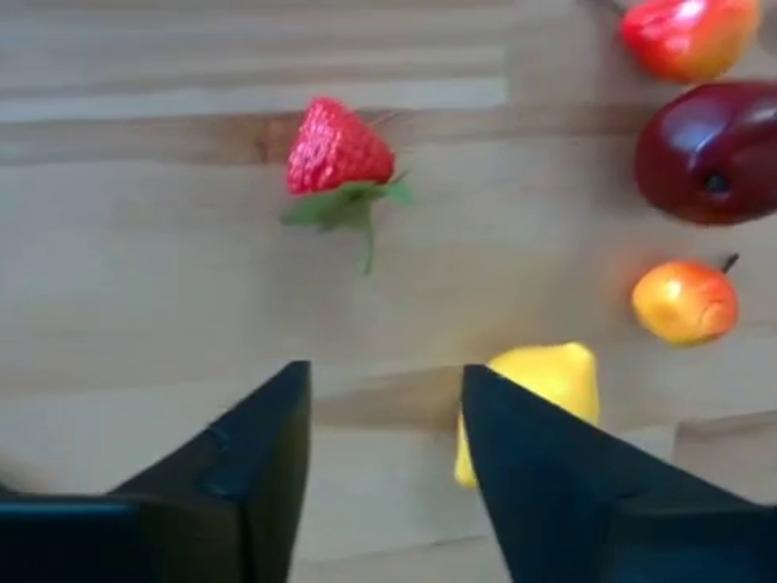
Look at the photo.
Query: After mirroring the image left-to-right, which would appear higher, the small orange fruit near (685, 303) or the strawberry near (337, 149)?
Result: the strawberry
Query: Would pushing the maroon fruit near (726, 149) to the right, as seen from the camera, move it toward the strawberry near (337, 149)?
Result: no
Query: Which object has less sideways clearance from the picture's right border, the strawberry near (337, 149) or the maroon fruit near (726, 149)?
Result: the maroon fruit
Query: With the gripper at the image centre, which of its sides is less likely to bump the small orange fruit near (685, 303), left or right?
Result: left
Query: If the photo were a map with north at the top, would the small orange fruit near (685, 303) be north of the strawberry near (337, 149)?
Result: no
